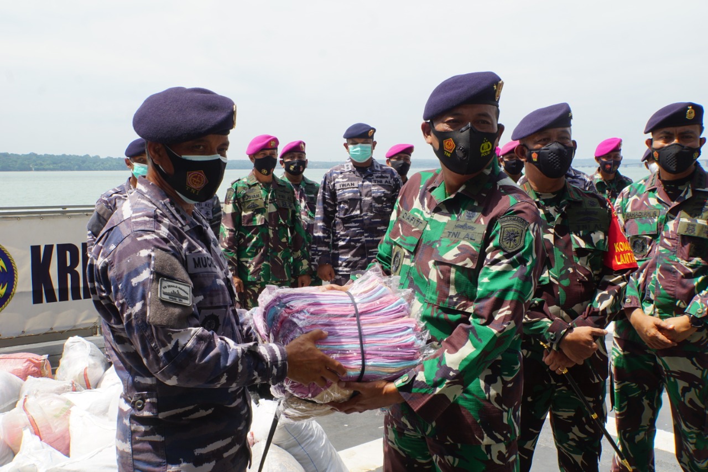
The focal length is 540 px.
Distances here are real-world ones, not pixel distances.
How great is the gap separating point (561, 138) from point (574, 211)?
397mm

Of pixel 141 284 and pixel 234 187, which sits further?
pixel 234 187

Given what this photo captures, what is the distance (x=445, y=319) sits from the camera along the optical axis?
2123 mm

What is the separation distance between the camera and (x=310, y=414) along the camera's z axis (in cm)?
199

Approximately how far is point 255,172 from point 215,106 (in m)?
4.25

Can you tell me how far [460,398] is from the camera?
2.12 meters

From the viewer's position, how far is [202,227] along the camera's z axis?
1.83 m

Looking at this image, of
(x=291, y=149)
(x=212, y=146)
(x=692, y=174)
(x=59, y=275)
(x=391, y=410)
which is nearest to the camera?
(x=212, y=146)

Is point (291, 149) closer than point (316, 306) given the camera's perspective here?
No

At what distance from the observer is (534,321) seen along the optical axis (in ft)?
9.11

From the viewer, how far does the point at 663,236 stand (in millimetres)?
3367

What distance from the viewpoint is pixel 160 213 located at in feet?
5.57

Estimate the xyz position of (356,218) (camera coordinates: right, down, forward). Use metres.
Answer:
(0.03, -0.19, 5.97)

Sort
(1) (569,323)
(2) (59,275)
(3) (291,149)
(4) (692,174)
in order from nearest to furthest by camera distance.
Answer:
1. (1) (569,323)
2. (4) (692,174)
3. (2) (59,275)
4. (3) (291,149)

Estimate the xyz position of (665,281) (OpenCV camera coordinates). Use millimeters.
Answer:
(1882, 278, 3291)

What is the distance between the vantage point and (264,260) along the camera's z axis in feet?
18.9

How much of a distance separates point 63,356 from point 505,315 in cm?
428

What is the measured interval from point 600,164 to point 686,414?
6324 millimetres

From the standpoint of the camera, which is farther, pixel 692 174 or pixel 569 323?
pixel 692 174

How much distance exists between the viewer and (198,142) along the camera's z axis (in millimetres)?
1780

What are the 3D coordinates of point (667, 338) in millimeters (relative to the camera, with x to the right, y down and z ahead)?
(1780, 581, 3090)

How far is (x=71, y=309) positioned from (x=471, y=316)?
4884mm

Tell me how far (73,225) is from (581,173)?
5588 mm
